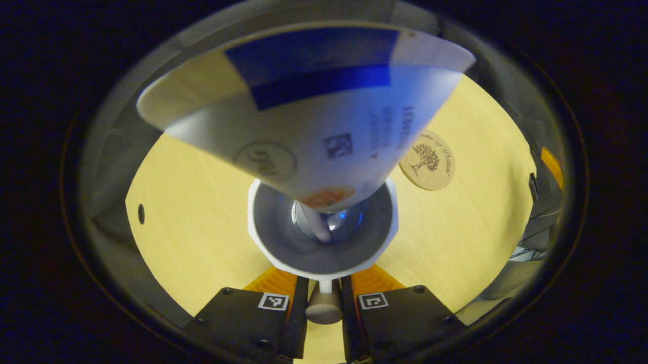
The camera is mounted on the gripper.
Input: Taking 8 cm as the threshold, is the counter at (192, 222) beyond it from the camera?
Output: Yes
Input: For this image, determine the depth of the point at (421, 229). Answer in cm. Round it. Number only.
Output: 17
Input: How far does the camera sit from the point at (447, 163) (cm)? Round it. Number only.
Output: 19
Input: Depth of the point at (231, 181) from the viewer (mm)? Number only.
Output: 210
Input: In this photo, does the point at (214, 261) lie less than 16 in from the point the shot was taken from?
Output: Yes
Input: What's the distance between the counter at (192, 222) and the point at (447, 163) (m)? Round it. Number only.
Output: 0.43
